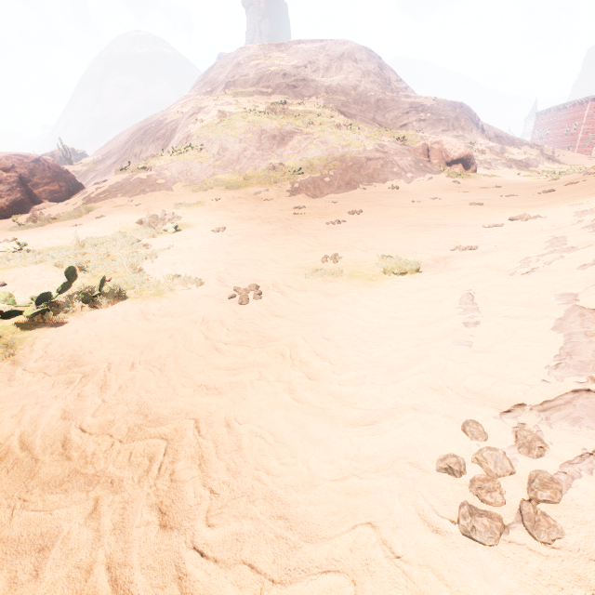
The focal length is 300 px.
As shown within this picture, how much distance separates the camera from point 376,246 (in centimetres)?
677

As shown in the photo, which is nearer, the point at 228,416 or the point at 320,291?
the point at 228,416

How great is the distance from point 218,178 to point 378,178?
10.3 metres

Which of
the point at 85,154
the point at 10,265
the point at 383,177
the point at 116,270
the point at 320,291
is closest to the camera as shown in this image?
the point at 320,291

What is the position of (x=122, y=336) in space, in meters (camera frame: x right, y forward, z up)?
(-2.10, 3.57, -0.46)

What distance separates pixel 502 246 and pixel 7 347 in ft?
23.7

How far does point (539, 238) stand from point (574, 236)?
2.34 ft

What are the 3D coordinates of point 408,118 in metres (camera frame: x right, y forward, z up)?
(14.93, 39.97, 24.04)

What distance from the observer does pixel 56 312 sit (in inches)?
167

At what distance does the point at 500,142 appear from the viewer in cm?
4738

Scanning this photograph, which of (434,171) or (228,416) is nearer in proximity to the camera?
(228,416)

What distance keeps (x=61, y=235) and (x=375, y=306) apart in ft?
37.0

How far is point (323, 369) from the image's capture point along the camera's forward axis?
2.71 m

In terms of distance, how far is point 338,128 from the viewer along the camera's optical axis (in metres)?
24.7

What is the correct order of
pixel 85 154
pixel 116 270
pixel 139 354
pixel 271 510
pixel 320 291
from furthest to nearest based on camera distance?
pixel 85 154 > pixel 116 270 > pixel 320 291 > pixel 139 354 > pixel 271 510

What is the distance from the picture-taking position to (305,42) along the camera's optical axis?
193ft

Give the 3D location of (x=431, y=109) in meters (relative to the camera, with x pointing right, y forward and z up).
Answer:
(19.05, 42.19, 26.70)

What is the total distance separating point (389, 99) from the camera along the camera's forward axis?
43.2 meters

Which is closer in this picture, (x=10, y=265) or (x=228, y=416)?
(x=228, y=416)

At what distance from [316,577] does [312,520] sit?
0.27 m

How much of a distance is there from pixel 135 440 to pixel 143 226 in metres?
9.64

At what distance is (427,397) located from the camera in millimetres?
2070

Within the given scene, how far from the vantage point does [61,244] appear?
9.06 meters
